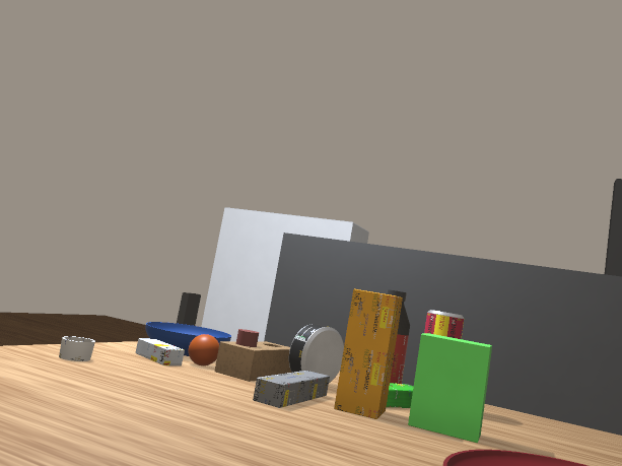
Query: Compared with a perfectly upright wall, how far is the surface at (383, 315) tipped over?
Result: 0°
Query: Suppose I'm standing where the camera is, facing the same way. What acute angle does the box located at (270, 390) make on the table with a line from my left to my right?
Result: 64°
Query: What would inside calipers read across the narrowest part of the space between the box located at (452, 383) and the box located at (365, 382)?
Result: 3.4 centimetres
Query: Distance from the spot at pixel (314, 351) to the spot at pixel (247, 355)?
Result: 9.3 centimetres
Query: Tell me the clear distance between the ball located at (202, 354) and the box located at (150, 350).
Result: 1.4 centimetres
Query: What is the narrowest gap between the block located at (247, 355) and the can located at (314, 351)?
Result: 1.8 centimetres
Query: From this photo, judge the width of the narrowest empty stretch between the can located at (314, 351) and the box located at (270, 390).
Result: 1.4 centimetres
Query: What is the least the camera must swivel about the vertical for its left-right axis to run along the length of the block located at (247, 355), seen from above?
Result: 61°
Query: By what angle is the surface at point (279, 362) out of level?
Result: 90°
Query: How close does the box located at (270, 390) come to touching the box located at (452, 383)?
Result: 11.9 centimetres
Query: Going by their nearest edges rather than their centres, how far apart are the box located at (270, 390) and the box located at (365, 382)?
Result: 3.0 centimetres
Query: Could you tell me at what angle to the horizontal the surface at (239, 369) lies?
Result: 90°
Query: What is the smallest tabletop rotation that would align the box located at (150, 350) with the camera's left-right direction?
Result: 44°
